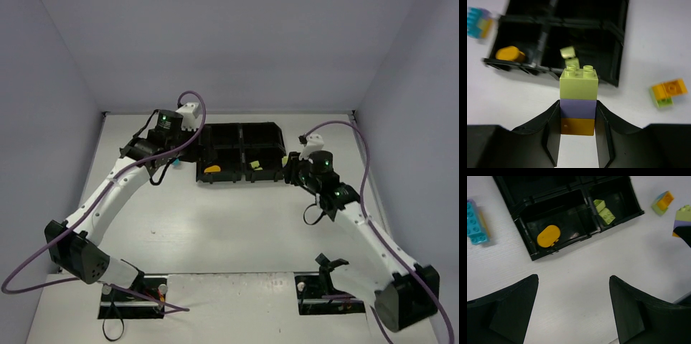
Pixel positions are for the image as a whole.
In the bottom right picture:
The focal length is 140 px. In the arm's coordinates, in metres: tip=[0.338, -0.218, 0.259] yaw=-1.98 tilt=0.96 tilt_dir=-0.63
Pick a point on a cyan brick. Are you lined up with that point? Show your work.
Cyan brick: at (476, 223)
Going straight down, the gripper lands at: (549, 271)
Offset right in the image: about -0.157 m
Offset up in the image: about 0.101 m
Image right, in the arm's axes = (cos(yaw), sin(yaw)) = (cos(-1.98), sin(-1.98)) = (-0.398, -0.917)
Image up, in the arm's axes = (-sin(yaw), cos(yaw)) = (0.917, -0.398)
Move = offset right * image right + offset up * image up = -0.157 * (-0.398, -0.917) + 0.101 * (0.917, -0.398) = (0.155, 0.104) m
New position = tip + move = (0.338, -0.218) + (0.155, 0.104) = (0.493, -0.114) m
Length of the move = sqrt(0.155^2 + 0.104^2) = 0.187 m
Lined up (within 0.02 m)? 0.187 >= 0.02, so no
